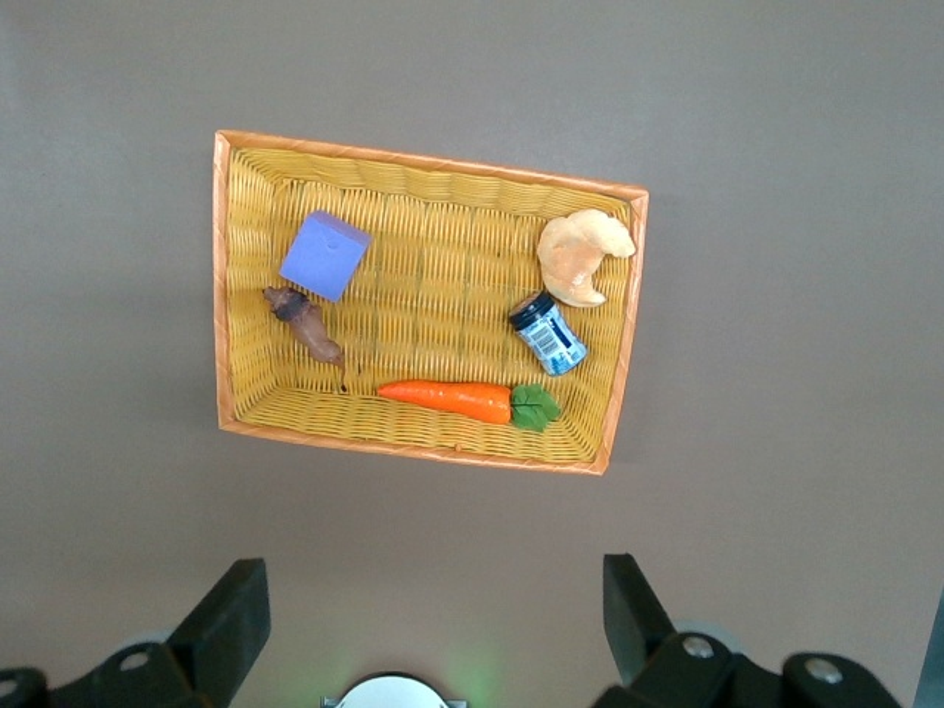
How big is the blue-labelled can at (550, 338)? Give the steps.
Real size ≈ 8.2 cm
Edge pixels: (523, 300), (571, 368)
Apparent size = √((571 - 523)² + (368 - 300)²) = 83 px
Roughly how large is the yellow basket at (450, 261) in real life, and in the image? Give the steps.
Real size ≈ 39.6 cm
Edge pixels: (215, 280), (631, 335)
Apparent size = √((631 - 215)² + (335 - 280)²) = 420 px
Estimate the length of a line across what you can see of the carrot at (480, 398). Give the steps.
Real size ≈ 17.8 cm
Edge pixels: (392, 383), (560, 412)
Apparent size = √((560 - 392)² + (412 - 383)²) = 170 px
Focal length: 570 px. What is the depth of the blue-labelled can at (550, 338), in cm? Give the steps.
Distance from the camera = focal length · real size / apparent size = 570 · 8.2 / 83 = 56.3 cm
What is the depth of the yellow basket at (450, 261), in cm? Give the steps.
Distance from the camera = focal length · real size / apparent size = 570 · 39.6 / 420 = 53.7 cm
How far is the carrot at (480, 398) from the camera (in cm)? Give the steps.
Distance from the camera = focal length · real size / apparent size = 570 · 17.8 / 170 = 59.7 cm
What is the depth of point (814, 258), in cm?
59.5
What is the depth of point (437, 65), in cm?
54.8
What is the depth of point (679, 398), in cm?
62.7
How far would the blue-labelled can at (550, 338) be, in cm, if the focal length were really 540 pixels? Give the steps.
Distance from the camera = focal length · real size / apparent size = 540 · 8.2 / 83 = 53.3 cm
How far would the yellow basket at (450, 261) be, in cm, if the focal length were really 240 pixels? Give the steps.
Distance from the camera = focal length · real size / apparent size = 240 · 39.6 / 420 = 22.6 cm
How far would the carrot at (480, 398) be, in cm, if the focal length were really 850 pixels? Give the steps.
Distance from the camera = focal length · real size / apparent size = 850 · 17.8 / 170 = 89.0 cm
